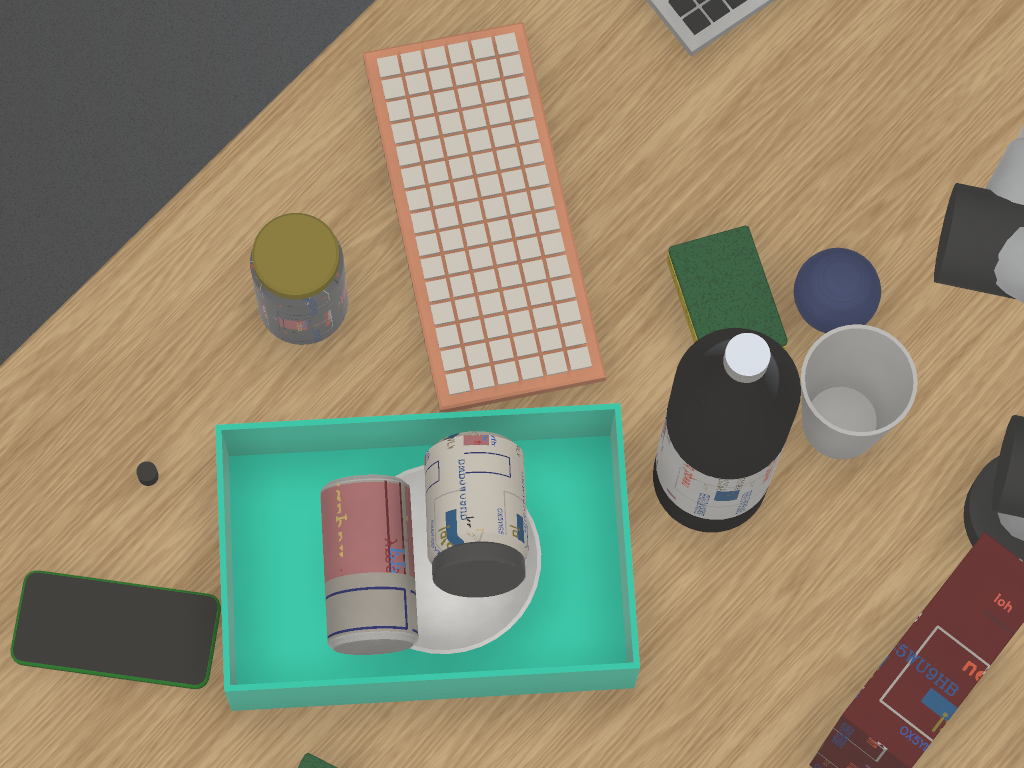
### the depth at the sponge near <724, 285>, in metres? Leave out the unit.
2.31

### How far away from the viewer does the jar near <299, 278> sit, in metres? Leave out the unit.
2.21

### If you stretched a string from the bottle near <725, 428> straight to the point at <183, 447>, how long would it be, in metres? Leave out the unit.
0.47

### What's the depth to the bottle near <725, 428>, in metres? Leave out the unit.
2.05

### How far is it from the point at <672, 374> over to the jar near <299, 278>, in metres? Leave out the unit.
0.31

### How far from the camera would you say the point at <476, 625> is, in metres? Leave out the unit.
2.25

